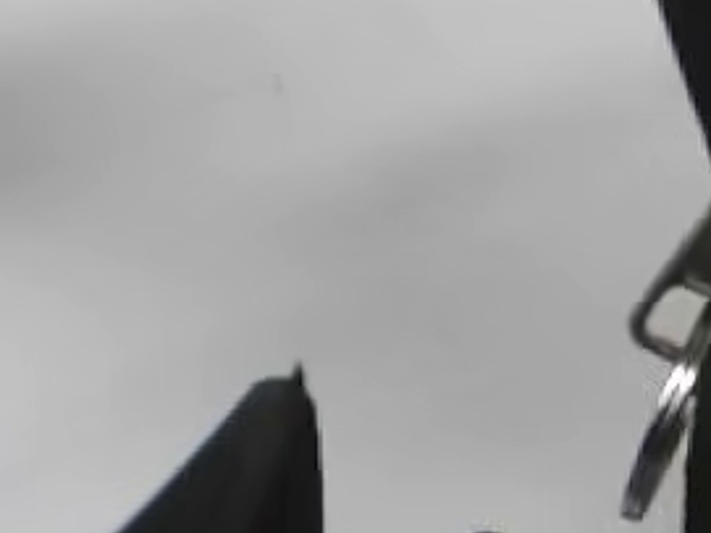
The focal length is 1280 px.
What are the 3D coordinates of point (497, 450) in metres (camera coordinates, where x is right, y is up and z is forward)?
(0.037, -0.048, 0.333)

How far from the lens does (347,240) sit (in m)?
0.370

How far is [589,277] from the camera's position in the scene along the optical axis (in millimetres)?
351

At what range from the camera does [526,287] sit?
353 mm

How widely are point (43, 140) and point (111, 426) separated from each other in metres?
0.098

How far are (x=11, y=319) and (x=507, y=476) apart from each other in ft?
0.480

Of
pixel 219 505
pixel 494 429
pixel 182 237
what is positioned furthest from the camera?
pixel 182 237

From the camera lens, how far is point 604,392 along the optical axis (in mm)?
335

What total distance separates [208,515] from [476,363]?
25.5cm

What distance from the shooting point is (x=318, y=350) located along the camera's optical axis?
0.355m

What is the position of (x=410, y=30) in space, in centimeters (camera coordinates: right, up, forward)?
(1.7, 7.4, 40.0)

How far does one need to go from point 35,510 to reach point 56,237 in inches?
3.17

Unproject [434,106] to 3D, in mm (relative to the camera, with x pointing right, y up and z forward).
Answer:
(23, 48, 386)

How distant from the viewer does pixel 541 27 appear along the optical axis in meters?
0.392

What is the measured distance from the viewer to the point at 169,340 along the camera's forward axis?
36.5 centimetres

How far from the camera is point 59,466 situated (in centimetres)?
35.3

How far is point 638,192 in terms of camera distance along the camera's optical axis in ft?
1.181

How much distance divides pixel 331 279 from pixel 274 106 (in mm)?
63

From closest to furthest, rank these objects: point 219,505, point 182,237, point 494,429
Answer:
1. point 219,505
2. point 494,429
3. point 182,237

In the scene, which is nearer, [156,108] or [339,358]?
[339,358]

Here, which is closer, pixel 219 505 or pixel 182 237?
pixel 219 505

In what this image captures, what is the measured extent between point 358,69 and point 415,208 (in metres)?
0.054

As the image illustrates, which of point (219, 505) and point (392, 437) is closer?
point (219, 505)
